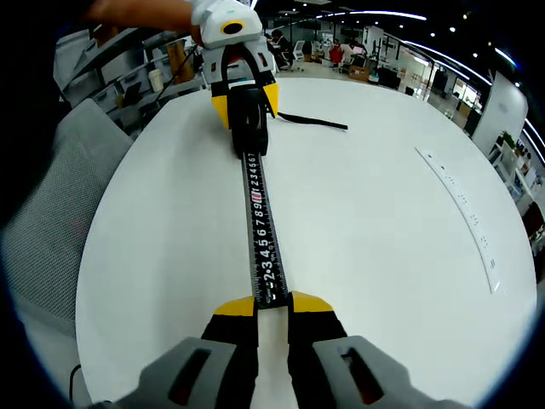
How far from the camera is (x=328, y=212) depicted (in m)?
0.17

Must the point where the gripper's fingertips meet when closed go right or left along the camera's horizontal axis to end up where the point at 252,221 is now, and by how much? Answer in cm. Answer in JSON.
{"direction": "left", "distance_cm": 2.4}

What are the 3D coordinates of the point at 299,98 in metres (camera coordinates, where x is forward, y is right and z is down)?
(0.354, 0.055, -0.258)

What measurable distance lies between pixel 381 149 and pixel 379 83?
473.2 centimetres

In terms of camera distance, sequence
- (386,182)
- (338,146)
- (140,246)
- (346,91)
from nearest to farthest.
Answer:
(140,246) < (386,182) < (338,146) < (346,91)

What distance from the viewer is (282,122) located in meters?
0.28

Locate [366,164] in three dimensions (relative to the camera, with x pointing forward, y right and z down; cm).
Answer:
(21.3, 12.2, -6.2)

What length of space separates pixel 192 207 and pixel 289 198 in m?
0.10

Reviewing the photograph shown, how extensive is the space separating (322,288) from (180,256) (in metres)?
0.13

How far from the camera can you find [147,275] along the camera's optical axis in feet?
0.44

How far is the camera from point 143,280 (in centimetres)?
13.0

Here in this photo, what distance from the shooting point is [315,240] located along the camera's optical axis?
6.07 inches

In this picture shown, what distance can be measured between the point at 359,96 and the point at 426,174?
321mm

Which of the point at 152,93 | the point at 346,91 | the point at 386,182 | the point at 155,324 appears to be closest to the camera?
the point at 155,324

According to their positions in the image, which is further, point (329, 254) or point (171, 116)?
point (171, 116)

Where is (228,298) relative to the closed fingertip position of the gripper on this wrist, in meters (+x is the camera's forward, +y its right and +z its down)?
(0.001, -0.041, 0.008)

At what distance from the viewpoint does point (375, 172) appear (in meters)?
0.20

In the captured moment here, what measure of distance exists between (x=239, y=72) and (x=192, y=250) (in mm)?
1043

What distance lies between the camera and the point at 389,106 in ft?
1.23

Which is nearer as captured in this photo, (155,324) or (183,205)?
(155,324)

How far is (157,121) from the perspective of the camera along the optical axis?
0.35m

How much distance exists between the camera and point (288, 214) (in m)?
0.17

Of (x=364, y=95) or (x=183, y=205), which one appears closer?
(x=183, y=205)

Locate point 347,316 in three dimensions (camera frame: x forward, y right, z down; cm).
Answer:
(11.4, 5.6, 8.2)

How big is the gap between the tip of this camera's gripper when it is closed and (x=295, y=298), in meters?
0.03

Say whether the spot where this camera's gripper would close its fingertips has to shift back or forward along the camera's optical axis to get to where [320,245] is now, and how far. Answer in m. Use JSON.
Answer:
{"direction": "forward", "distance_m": 0.026}

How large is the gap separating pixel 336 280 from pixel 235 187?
0.458 ft
